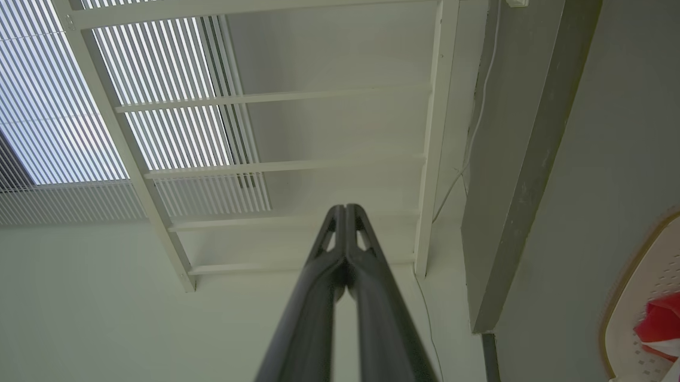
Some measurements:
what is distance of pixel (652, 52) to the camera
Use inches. That's 17 inches.
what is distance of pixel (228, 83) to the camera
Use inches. That's 30 inches.
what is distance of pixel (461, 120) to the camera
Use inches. That's 38 inches.
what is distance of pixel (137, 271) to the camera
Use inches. That's 45 inches.
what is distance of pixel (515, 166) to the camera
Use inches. That's 27 inches.
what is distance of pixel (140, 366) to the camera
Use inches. That's 40 inches.
